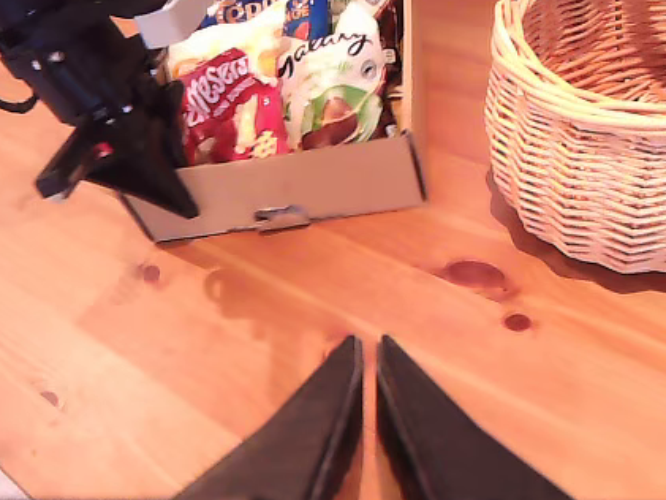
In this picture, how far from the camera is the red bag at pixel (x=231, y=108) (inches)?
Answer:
19 in
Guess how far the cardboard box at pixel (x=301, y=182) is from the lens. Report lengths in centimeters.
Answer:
44 cm
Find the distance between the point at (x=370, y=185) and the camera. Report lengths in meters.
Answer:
0.45 m
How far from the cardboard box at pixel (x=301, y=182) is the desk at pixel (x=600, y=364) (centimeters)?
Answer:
20 cm
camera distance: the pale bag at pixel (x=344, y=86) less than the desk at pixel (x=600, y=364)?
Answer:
no
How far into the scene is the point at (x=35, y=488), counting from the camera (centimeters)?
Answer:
42 cm
